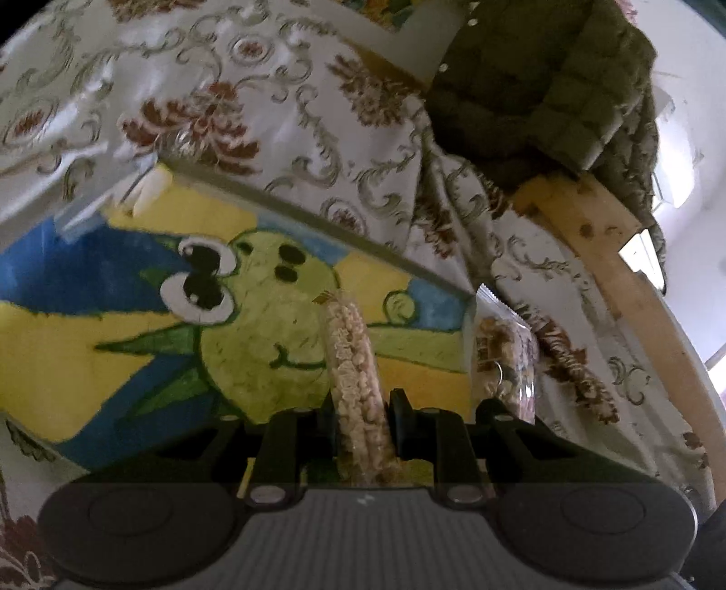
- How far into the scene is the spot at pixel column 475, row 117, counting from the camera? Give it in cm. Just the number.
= 56.4
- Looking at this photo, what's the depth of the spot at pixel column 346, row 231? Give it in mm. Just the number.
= 305
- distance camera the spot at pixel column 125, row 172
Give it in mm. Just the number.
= 210
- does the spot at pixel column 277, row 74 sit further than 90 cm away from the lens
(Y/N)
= N
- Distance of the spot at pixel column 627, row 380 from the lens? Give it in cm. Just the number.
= 32.6
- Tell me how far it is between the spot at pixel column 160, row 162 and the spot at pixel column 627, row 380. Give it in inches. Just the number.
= 22.3
